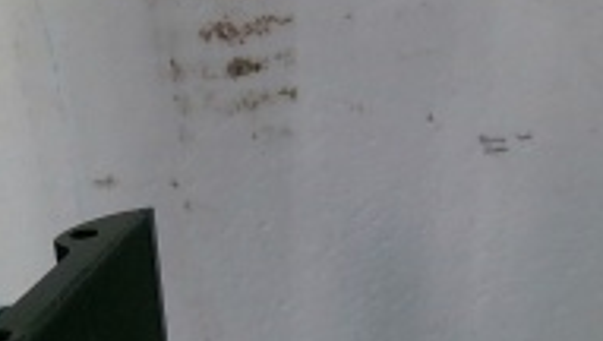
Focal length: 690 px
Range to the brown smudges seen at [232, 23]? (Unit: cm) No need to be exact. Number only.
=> 21
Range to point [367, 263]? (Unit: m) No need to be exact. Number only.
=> 0.22
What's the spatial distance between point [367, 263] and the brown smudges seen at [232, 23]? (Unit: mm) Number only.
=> 86
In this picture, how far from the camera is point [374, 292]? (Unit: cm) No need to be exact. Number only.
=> 23
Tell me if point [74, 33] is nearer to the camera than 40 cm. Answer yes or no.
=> yes
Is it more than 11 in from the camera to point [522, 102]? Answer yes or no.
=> no
